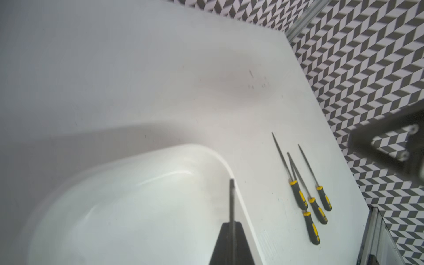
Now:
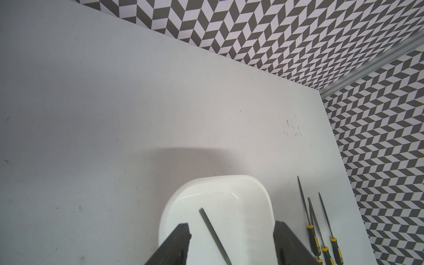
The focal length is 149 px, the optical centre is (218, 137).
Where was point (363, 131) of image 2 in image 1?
[336, 68]
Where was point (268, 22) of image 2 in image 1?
out of view
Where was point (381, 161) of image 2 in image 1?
[357, 96]
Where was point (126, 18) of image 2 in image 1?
out of view
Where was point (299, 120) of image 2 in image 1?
[266, 69]
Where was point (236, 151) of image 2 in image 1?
[187, 119]
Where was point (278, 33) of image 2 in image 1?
out of view
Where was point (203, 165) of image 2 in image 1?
[135, 148]
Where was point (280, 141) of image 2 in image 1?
[245, 96]
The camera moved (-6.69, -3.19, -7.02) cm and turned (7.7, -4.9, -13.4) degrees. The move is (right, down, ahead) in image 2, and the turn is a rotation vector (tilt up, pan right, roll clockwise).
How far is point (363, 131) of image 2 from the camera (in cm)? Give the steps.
In image 1: (336, 68)
Lens distortion: small, but non-square pixels can throw off triangulation
Estimated depth ≈ 61.0 cm
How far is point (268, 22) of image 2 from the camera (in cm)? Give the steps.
In image 1: out of view, so can't triangulate
Estimated depth ≈ 34.7 cm
